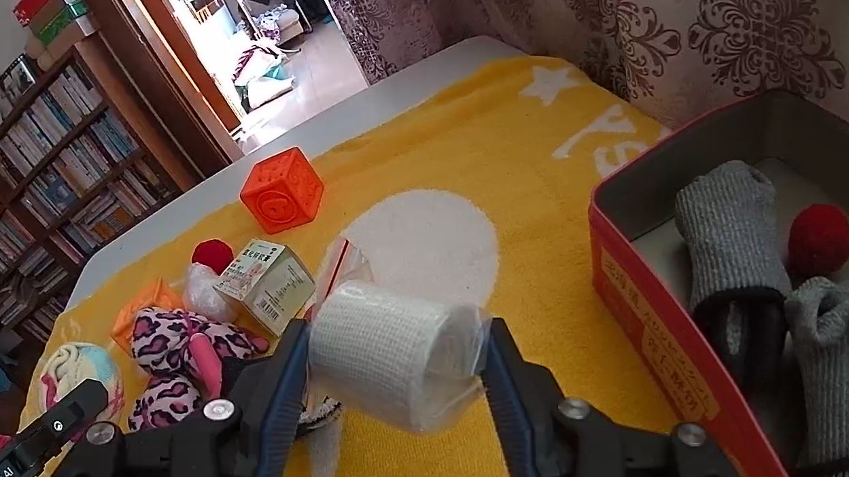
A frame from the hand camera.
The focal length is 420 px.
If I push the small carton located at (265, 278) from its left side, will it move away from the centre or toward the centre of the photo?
toward the centre
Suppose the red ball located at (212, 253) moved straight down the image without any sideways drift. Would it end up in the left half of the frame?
yes
